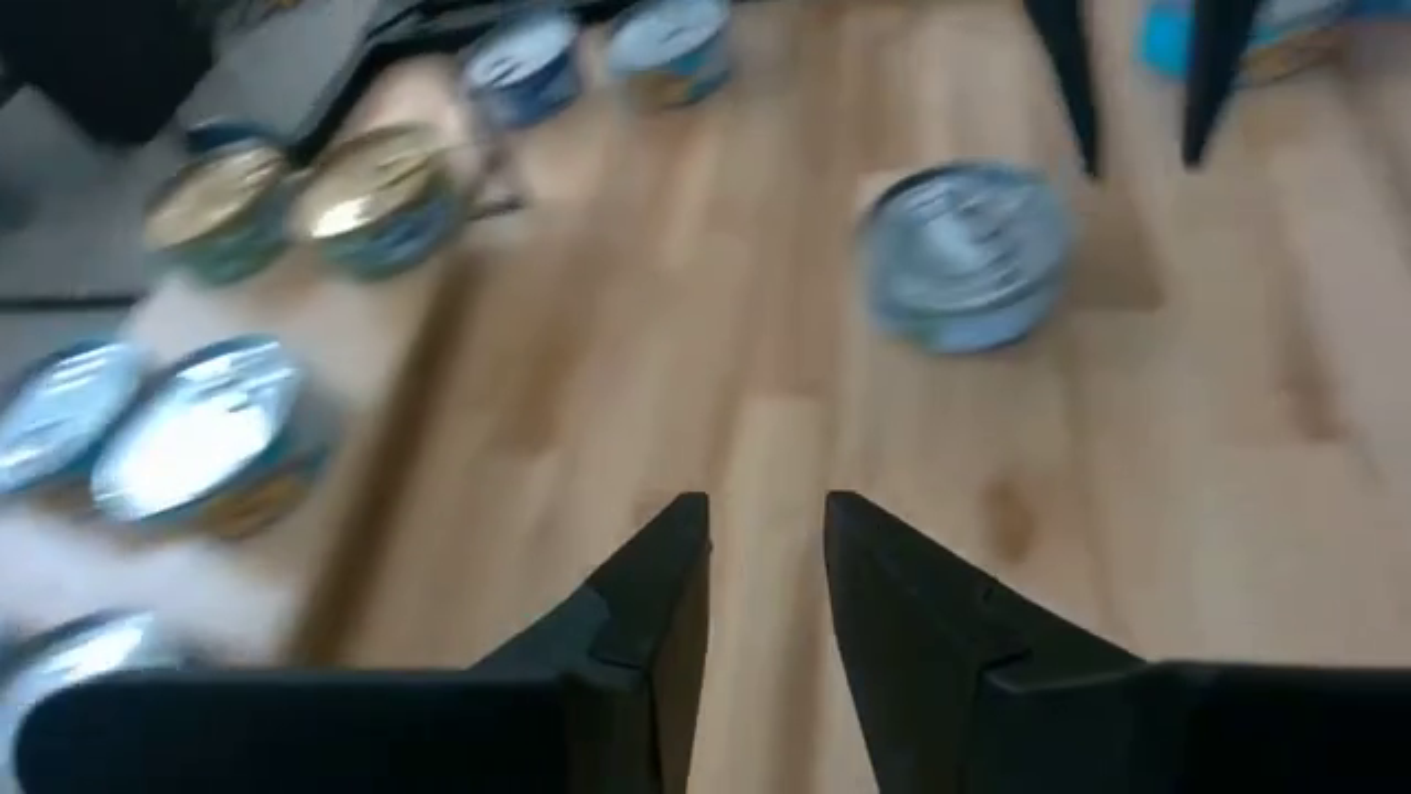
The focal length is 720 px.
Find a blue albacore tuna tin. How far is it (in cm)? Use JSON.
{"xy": [521, 78], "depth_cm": 47.4}
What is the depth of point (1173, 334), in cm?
28.6
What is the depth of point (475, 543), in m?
0.315
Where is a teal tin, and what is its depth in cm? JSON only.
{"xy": [217, 208], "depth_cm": 37.9}
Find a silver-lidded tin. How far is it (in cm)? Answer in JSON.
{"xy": [76, 393], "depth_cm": 31.9}
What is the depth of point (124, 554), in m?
0.302
